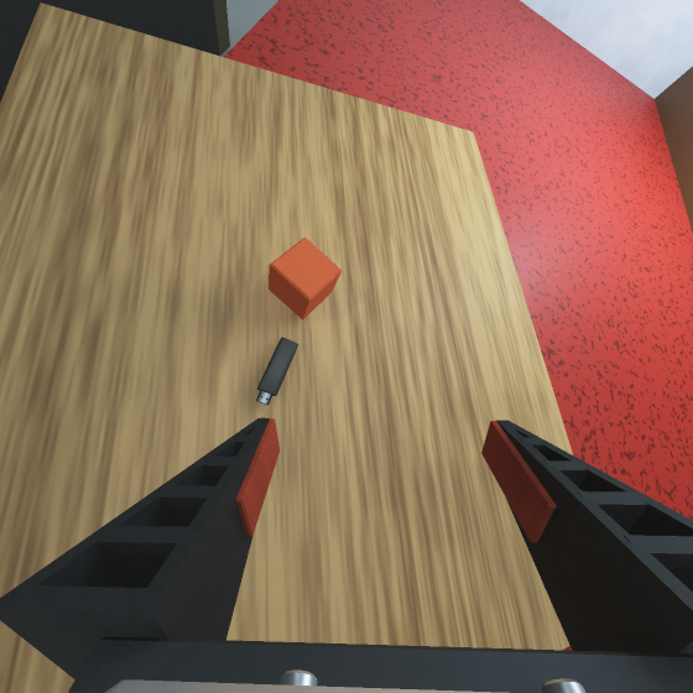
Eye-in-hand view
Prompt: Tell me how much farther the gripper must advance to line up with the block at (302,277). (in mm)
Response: Close to 96 millimeters.

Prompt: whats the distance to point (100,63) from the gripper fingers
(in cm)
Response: I estimate 34.8 centimeters.

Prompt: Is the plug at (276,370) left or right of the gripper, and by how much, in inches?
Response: 2.3 inches to the left.

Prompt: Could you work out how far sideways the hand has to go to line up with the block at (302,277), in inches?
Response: 1.7 inches to the left to line up with the block at (302,277).

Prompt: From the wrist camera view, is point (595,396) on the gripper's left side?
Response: No

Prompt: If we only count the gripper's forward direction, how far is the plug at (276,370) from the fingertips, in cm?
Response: Roughly 7.5 centimeters.

